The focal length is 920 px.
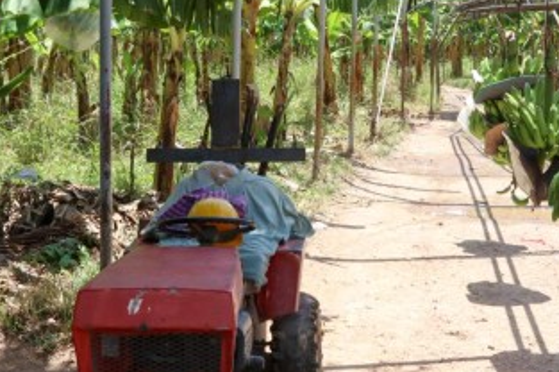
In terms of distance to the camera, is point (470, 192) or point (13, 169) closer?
point (13, 169)

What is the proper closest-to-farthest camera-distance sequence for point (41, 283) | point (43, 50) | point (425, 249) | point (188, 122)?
point (41, 283), point (425, 249), point (43, 50), point (188, 122)

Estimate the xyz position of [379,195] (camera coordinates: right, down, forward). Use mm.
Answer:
(1433, 140, 13145)

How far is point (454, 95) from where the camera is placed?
3912 centimetres

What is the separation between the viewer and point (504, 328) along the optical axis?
6927 millimetres

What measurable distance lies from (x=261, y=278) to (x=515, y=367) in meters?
2.60

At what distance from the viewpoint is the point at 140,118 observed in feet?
47.4

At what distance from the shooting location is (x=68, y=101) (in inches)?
706

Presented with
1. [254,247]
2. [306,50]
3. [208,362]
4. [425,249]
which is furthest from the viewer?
[306,50]

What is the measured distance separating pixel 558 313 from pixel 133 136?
7.04 m

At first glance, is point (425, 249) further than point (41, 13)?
Yes

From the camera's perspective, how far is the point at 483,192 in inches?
535

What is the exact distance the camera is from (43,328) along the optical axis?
258 inches

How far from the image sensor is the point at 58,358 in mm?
6165

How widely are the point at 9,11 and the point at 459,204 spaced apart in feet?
23.5

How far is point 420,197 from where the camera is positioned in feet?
43.0

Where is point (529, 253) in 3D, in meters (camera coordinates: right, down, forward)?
(2.57, 0.69, 9.43)

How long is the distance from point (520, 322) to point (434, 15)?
48.0 ft

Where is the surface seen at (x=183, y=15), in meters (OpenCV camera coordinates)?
(-0.89, -1.57, 8.43)

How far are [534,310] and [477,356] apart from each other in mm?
1315

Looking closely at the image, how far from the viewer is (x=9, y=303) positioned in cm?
696

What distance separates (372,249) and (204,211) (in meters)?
5.66

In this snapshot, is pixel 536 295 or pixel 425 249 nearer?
pixel 536 295
